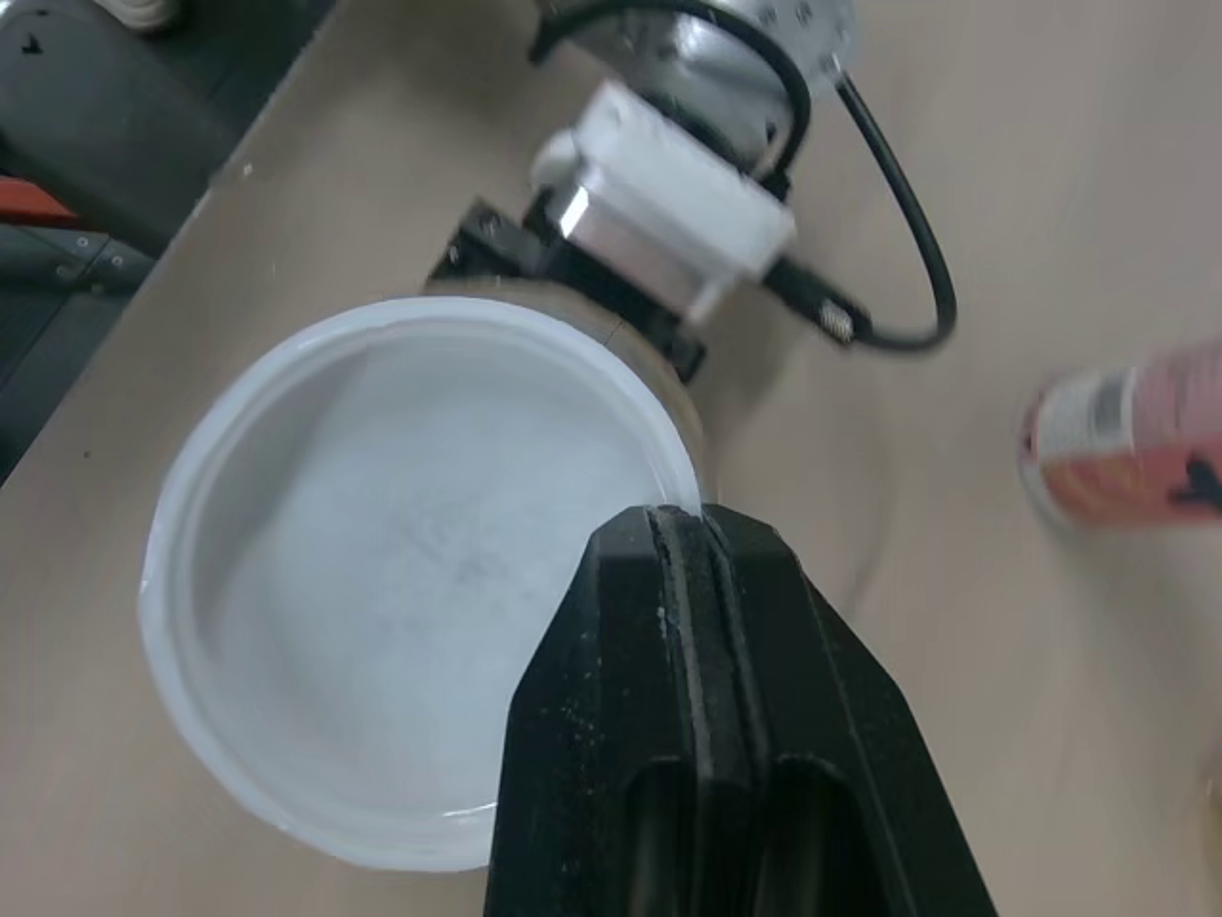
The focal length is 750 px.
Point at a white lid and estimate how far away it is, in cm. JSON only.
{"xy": [379, 511], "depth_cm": 10.8}
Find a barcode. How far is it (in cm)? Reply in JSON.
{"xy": [1110, 396], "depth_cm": 25.7}
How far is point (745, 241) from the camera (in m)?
0.165
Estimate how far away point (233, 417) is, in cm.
9.2
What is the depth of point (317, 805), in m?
0.097
